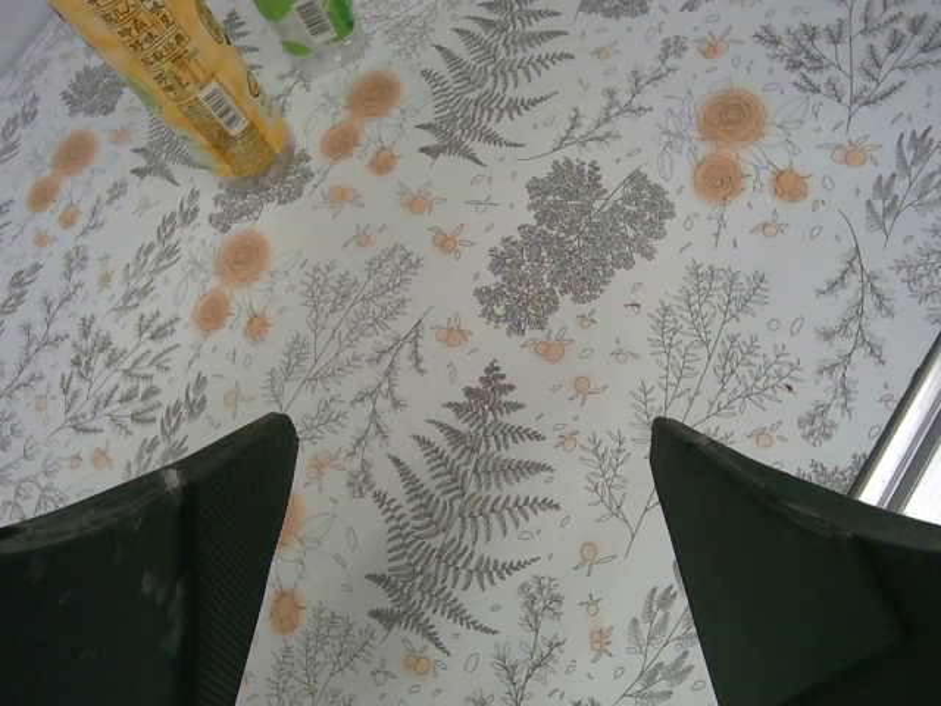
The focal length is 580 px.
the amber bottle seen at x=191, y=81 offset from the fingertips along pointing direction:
9.1 in
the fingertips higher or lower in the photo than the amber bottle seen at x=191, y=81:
lower
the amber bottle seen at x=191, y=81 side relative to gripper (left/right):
left
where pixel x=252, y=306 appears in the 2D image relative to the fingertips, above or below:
above
